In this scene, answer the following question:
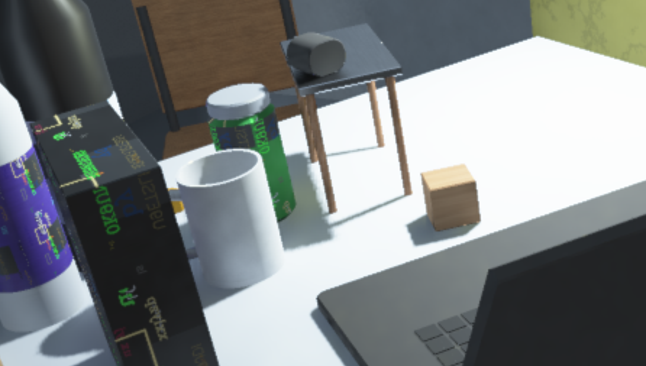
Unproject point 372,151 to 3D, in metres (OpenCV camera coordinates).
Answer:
(0.056, -0.035, 1.042)

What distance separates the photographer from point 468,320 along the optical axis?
682 millimetres

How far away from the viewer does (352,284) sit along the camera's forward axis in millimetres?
764

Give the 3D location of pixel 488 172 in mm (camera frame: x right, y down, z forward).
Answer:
(166, -10, 936)

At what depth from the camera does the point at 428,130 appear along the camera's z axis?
1.066m

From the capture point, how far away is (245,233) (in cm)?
80.0

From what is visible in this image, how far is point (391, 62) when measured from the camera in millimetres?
871

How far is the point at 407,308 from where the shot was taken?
0.714 metres

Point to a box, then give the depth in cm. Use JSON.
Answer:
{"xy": [136, 274], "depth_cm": 57.8}

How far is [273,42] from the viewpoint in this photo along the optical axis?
8.728 feet

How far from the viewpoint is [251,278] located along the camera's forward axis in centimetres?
81.7
